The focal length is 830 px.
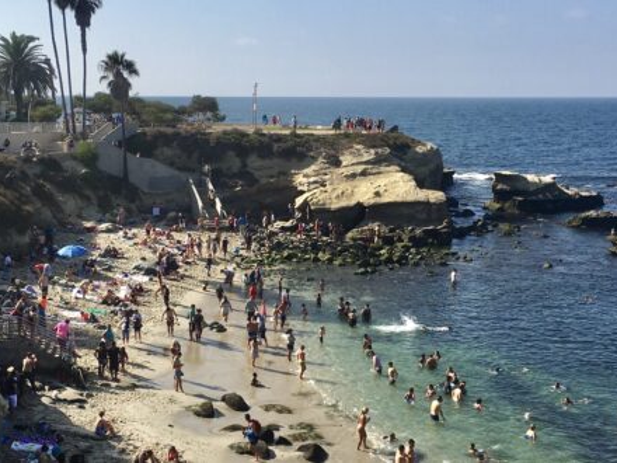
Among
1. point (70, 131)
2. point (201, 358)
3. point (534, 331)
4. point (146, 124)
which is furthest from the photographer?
point (146, 124)

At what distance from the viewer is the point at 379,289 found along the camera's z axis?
4536 cm

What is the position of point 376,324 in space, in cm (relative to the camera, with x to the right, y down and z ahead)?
(319, 437, 3900)

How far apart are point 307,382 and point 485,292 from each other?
1797 centimetres

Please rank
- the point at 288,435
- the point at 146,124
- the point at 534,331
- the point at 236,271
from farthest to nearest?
the point at 146,124 → the point at 236,271 → the point at 534,331 → the point at 288,435

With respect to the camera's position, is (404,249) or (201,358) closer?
(201,358)

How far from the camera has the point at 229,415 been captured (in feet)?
88.9

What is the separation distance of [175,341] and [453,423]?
35.0 feet

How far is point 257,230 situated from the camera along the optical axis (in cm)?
5770

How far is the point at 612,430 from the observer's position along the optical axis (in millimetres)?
27539

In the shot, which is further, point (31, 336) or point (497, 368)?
point (497, 368)

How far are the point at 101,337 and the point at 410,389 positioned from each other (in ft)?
40.7

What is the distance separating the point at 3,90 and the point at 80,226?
25551 mm

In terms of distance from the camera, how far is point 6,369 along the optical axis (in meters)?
26.2

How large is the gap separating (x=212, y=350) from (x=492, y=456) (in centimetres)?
1309

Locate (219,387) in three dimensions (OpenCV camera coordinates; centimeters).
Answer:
(-317, 557, 2973)

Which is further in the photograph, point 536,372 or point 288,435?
point 536,372

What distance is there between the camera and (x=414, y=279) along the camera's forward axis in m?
47.7

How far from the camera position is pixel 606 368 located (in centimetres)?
3377

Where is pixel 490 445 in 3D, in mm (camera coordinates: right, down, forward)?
(5710, 6723, 26137)

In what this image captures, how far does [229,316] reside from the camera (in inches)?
1530

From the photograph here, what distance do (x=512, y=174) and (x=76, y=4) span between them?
39368 millimetres

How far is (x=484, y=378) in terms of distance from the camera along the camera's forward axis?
106ft
